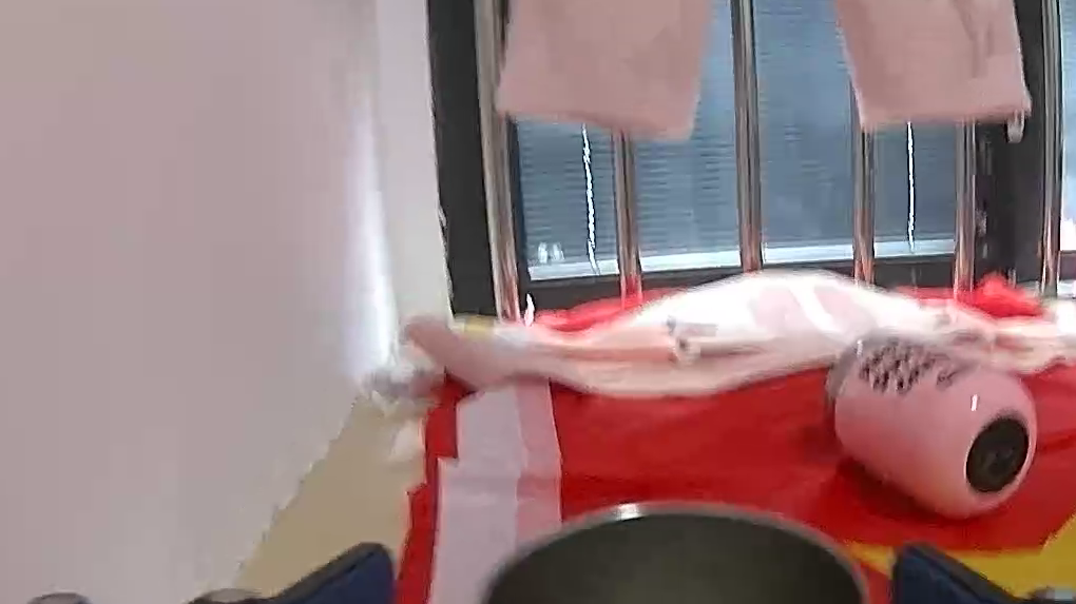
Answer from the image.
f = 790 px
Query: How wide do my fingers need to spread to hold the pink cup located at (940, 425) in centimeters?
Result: 7.4 cm
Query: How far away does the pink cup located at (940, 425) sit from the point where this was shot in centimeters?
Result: 36.5 cm
